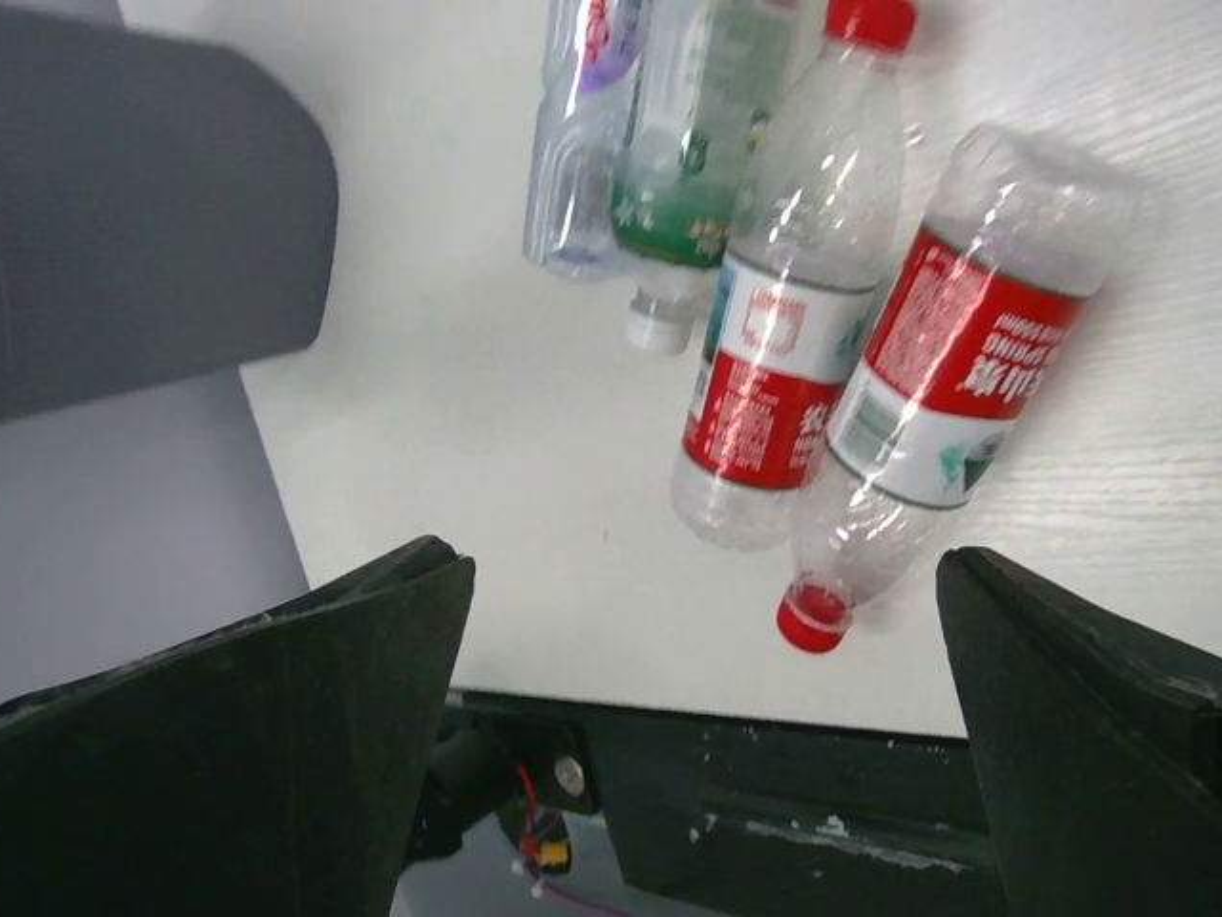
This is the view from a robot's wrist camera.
The breadth of the red cap seen at [812, 612] is about 3.1 cm.
